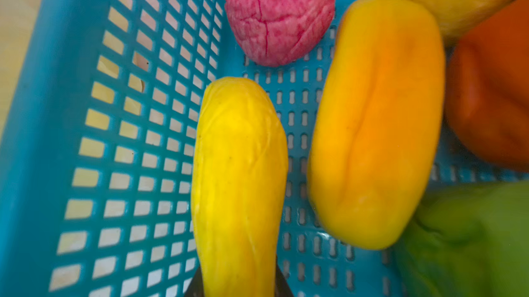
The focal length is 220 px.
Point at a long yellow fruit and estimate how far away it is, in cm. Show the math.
Pixel: (239, 181)
Edges: (190, 209), (281, 218)
Size in pixels = √((281 − 190)² + (218 − 209)²) = 91 px
Real size ≈ 3.2 cm
Depth = focal length × real size ÷ size in pixels = 220 × 3.2 ÷ 91 = 7.7 cm
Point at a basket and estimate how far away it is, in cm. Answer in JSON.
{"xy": [26, 164], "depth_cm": 6.7}
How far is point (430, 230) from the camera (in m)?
0.09
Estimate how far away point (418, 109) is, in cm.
9.4
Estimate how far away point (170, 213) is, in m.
0.12
